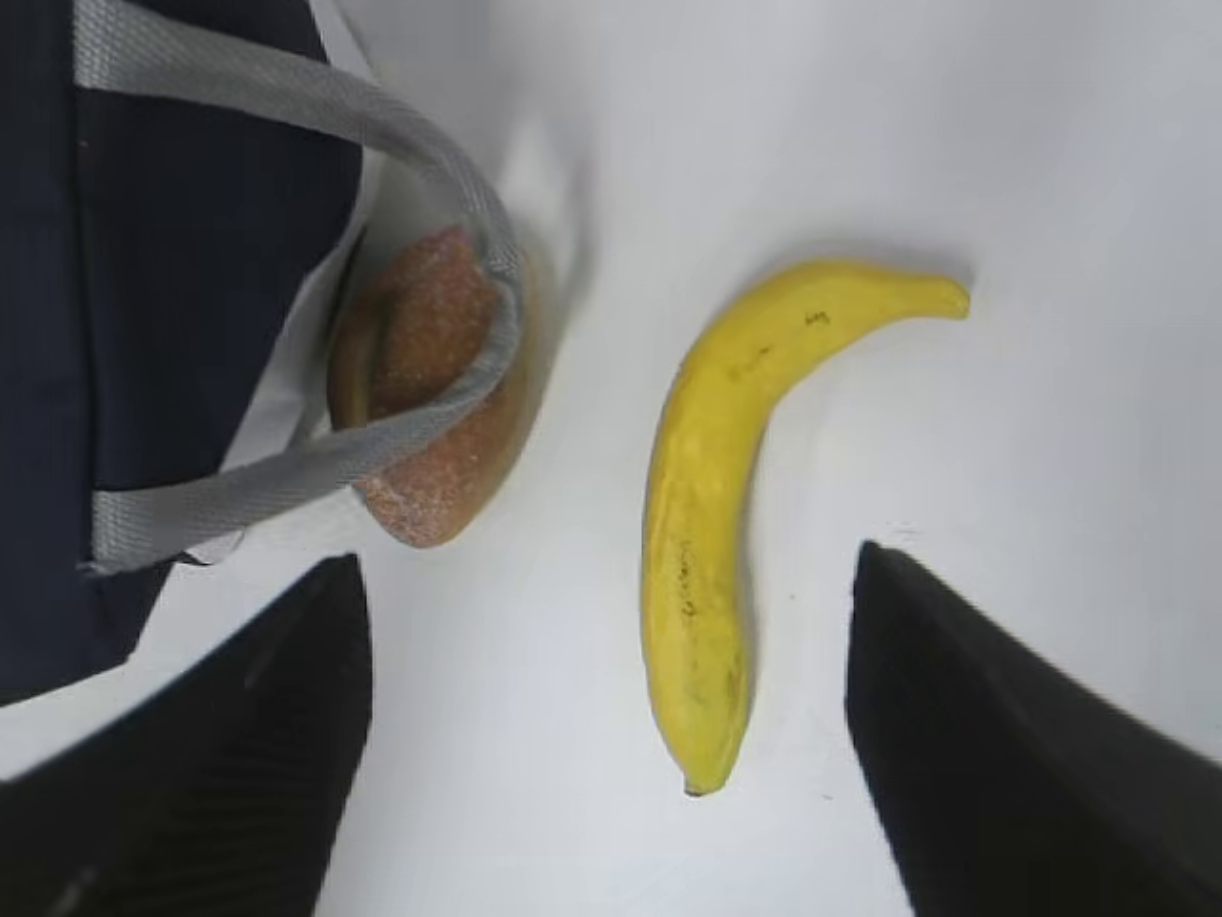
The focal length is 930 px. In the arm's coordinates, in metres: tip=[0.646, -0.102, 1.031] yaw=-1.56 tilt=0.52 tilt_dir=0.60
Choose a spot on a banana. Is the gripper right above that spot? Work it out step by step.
Banana: pixel (716, 518)
Going straight down, the gripper lands at: (788, 486)
Gap right in the picture ≈ -0.020 m
Gap up in the picture ≈ -0.009 m
Picture right, in the arm's axes = (cos(yaw), sin(yaw)) = (cos(-1.56), sin(-1.56)) = (0.011, -1.000)
Picture up, in the arm's axes = (-sin(yaw), cos(yaw)) = (1.000, 0.011)
Move = gap right · picture right + gap up · picture up = -0.020 · (0.011, -1.000) + (-0.009) · (1.000, 0.011) = (-0.009, 0.020) m
Target = tip + move = (0.646, -0.102) + (-0.009, 0.020) = (0.637, -0.082) m
Distance to move = √((-0.009)² + 0.020²) = 0.022 m
Lined up (within 0.02 m)? 0.022 ≥ 0.02, so no
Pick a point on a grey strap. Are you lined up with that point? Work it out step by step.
Grey strap: pixel (289, 469)
Going straight down, the gripper lands at: (788, 486)
Gap right in the picture ≈ -0.118 m
Gap up in the picture ≈ 0.013 m
Picture right, in the arm's axes = (cos(yaw), sin(yaw)) = (cos(-1.56), sin(-1.56)) = (0.011, -1.000)
Picture up, in the arm's axes = (-sin(yaw), cos(yaw)) = (1.000, 0.011)
Move = gap right · picture right + gap up · picture up = -0.118 · (0.011, -1.000) + 0.013 · (1.000, 0.011) = (0.012, 0.118) m
Target = tip + move = (0.646, -0.102) + (0.012, 0.118) = (0.658, 0.016) m
Distance to move = √(0.012² + 0.118²) = 0.119 m
Lined up (within 0.02 m)? 0.119 ≥ 0.02, so no
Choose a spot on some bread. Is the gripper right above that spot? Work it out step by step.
Bread: pixel (455, 474)
Going straight down, the gripper lands at: (788, 486)
Gap right in the picture ≈ -0.107 m
Gap up in the picture ≈ 0.007 m
Picture right, in the arm's axes = (cos(yaw), sin(yaw)) = (cos(-1.56), sin(-1.56)) = (0.011, -1.000)
Picture up, in the arm's axes = (-sin(yaw), cos(yaw)) = (1.000, 0.011)
Move = gap right · picture right + gap up · picture up = -0.107 · (0.011, -1.000) + 0.007 · (1.000, 0.011) = (0.006, 0.107) m
Target = tip + move = (0.646, -0.102) + (0.006, 0.107) = (0.652, 0.005) m
Distance to move = √(0.006² + 0.107²) = 0.107 m
Lined up (within 0.02 m)? 0.107 ≥ 0.02, so no
